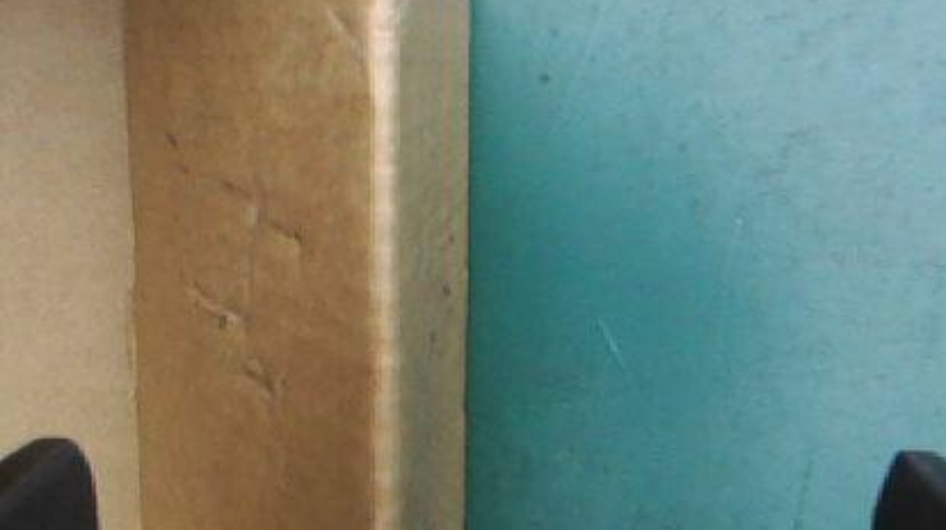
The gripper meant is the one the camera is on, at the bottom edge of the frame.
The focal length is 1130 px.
<question>Sideways, where's the box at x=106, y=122 compared to the fingertips?</question>
<answer>Something like 0.077 m to the left.</answer>
<question>Estimate how much forward motion is left before the fingertips draw even with the box.</question>
<answer>The box is 0.124 m ahead.</answer>
<question>My hand camera: how far up or down to the box from my aim?</question>
<answer>You need 0.011 m up.</answer>
